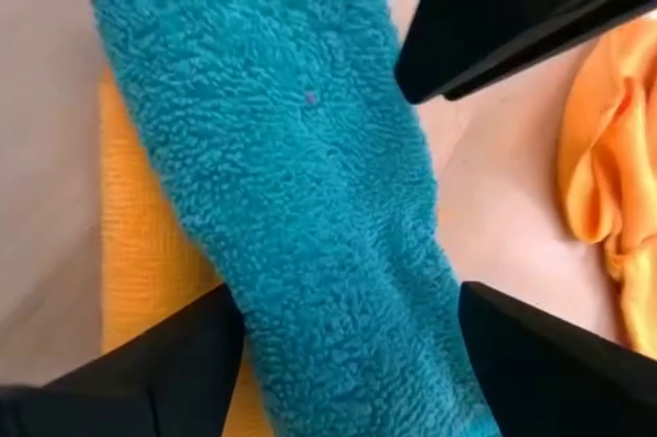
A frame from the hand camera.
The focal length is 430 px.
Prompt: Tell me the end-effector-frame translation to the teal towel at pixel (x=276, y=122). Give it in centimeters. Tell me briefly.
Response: Should be 1.6 centimetres left, 4.6 centimetres up and 1.0 centimetres forward.

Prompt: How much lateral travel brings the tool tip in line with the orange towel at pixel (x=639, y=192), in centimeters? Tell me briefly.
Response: Close to 20.6 centimetres right.

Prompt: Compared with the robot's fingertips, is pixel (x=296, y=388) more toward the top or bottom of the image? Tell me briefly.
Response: Pixel (x=296, y=388) is closer to the bottom edge than the robot's fingertips.

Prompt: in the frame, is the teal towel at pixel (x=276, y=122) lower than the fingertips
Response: No.

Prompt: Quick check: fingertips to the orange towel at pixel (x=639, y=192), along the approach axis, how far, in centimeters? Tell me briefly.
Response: Still 17.1 centimetres.

